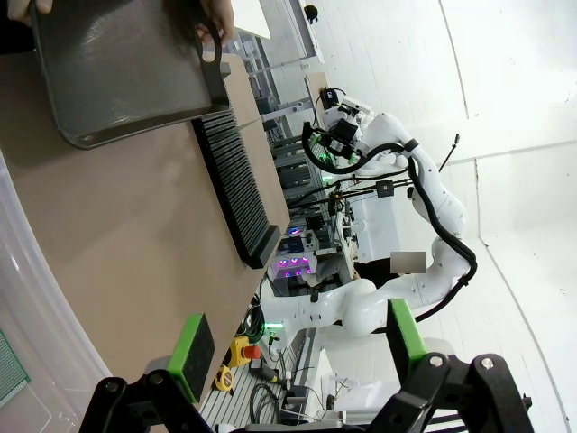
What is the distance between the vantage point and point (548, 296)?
10.178 ft

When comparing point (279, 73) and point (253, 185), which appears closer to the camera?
point (253, 185)

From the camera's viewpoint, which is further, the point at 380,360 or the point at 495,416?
the point at 380,360

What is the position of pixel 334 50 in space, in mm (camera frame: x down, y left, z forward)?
(-2229, -609, 3839)

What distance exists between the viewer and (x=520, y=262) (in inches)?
150.11

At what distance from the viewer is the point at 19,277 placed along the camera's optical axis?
20.8 cm

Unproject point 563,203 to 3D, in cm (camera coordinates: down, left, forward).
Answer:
(-28.7, -443.7, 391.8)

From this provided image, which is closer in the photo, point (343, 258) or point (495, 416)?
point (495, 416)

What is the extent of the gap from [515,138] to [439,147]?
1191mm

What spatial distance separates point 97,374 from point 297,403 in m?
1.082

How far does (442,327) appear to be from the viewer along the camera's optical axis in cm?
350.5

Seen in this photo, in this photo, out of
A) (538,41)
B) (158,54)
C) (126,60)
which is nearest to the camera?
(126,60)

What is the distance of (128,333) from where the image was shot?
0.385m

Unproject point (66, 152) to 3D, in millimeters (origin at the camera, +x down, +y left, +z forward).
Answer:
(-84, 274, 333)

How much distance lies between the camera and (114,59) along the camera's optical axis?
34.7 cm

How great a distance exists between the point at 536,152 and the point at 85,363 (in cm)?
531.4

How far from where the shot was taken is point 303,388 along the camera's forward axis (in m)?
1.191

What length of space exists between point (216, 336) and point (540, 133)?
5.029m

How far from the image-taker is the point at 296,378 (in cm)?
127.8

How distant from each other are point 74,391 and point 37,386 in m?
0.044

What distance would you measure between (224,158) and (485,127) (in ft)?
14.328

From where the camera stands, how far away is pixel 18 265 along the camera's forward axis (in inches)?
7.94

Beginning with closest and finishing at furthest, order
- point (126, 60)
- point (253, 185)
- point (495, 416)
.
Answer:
1. point (495, 416)
2. point (126, 60)
3. point (253, 185)
